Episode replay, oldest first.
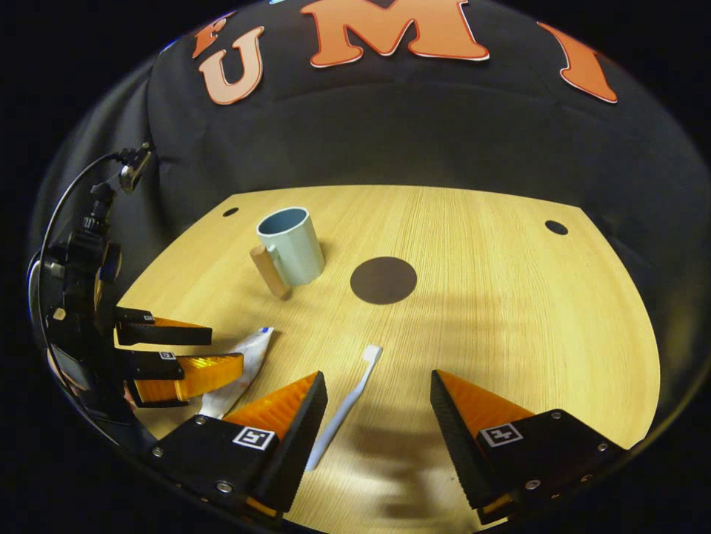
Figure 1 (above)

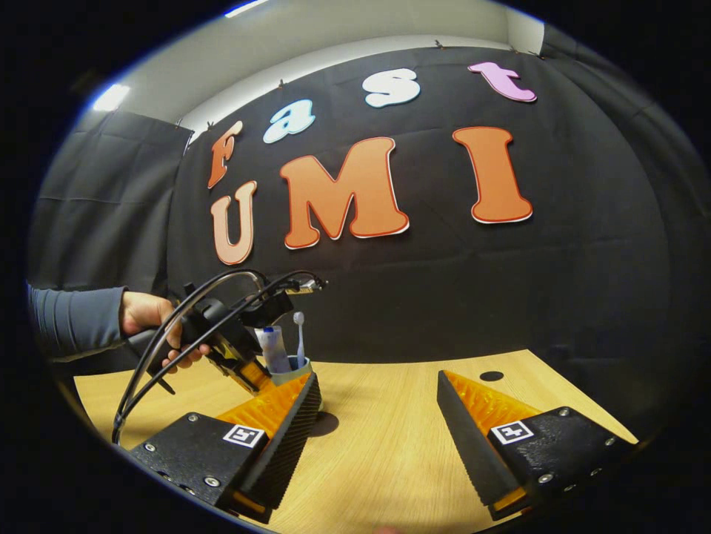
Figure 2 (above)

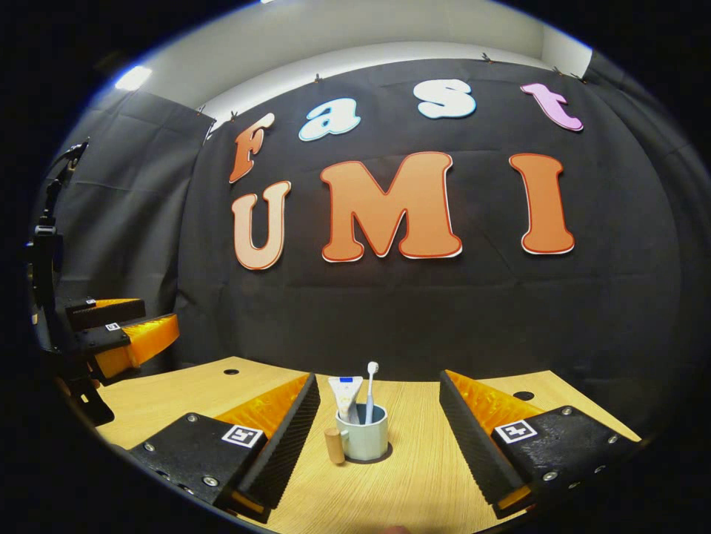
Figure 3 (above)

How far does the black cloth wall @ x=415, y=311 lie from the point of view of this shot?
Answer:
21.5 inches
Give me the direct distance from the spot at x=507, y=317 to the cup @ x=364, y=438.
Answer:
16.9 inches
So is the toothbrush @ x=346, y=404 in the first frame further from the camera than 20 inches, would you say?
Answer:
no
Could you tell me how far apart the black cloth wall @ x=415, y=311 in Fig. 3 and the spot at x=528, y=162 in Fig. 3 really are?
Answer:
20.4 inches
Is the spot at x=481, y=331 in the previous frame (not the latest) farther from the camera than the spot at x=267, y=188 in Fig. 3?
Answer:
no
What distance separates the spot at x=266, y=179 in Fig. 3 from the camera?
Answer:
29.2 inches
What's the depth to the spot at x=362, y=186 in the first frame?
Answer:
22.7 inches
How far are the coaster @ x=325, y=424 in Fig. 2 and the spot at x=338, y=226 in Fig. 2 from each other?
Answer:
19.8 inches
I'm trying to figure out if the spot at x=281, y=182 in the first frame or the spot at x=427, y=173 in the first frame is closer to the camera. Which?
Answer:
the spot at x=427, y=173 in the first frame
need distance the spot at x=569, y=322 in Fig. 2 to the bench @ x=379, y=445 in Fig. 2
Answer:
20.8 inches
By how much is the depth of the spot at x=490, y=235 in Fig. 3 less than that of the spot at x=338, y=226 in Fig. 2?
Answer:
5.3 inches
